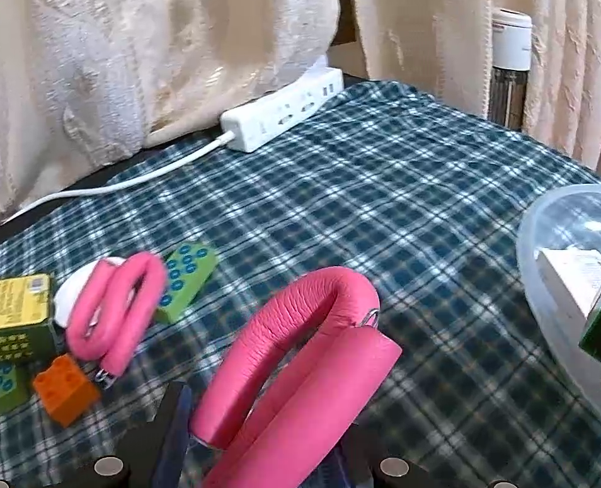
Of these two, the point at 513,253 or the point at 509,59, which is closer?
the point at 513,253

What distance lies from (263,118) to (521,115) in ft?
1.755

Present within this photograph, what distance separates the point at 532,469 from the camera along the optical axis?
13.7cm

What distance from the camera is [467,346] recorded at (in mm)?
197

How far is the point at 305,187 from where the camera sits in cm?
33.1

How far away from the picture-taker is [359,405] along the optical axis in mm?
83

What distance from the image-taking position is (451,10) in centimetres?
46.3

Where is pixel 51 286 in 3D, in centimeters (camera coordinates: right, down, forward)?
(-17.9, 2.7, 23.9)

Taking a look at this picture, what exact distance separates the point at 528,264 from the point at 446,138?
0.729 ft

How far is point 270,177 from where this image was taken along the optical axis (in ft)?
1.160

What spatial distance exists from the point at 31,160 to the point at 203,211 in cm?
22.4

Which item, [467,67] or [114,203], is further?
[467,67]

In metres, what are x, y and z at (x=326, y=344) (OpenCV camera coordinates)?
(0.007, 0.025, 0.095)

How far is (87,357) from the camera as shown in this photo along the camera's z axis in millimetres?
192

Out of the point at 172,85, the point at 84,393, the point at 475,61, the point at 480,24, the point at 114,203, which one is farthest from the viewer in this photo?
the point at 475,61

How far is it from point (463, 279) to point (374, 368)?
172 millimetres

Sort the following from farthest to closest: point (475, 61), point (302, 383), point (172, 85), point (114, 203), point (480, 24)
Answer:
point (475, 61) → point (480, 24) → point (172, 85) → point (114, 203) → point (302, 383)

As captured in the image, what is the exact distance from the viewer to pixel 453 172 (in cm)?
32.8

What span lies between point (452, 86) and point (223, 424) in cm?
60.2

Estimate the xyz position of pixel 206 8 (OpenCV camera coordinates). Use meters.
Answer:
(-0.102, -0.291, 0.402)

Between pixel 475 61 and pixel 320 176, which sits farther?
pixel 475 61

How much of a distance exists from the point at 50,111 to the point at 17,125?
46mm

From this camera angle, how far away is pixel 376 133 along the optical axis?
0.403 meters
